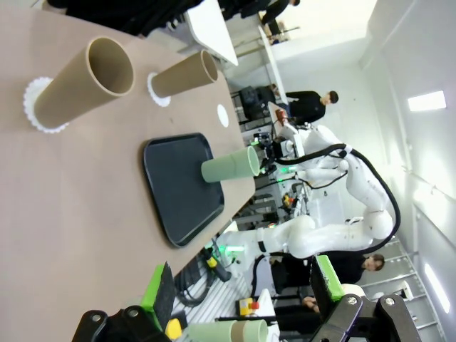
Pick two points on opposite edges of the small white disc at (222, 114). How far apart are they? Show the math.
Real size ~ 10.1 cm
Opposite edges: (219, 104), (226, 127)
Size in the image = sqrt((226 - 219)**2 + (127 - 104)**2) = 24 px
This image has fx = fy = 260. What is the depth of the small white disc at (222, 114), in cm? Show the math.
Depth = focal length * real size / size in the image = 260 * 10.1 / 24 = 109.4 cm
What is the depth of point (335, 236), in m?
0.950
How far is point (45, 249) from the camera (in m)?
0.296
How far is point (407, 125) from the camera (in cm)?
319.6
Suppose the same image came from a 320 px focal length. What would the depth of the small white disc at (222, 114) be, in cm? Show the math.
Depth = focal length * real size / size in the image = 320 * 10.1 / 24 = 134.7 cm
